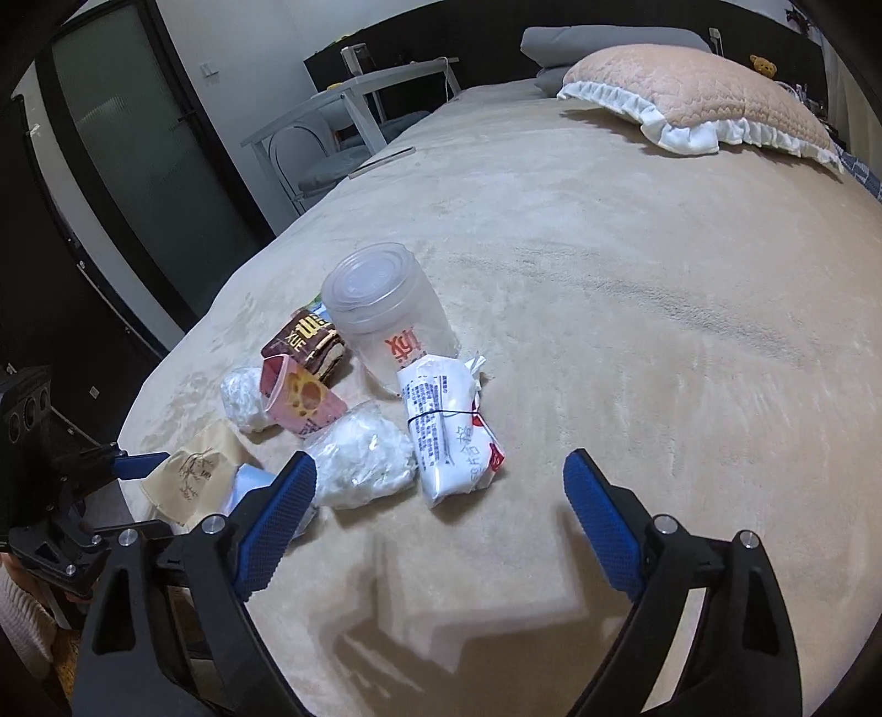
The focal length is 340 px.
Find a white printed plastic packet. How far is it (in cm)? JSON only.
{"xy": [461, 454], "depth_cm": 14.7}
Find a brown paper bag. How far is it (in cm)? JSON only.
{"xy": [191, 483], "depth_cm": 17.1}
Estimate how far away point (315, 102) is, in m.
0.76
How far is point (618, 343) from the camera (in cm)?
18.5
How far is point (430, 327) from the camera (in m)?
0.20
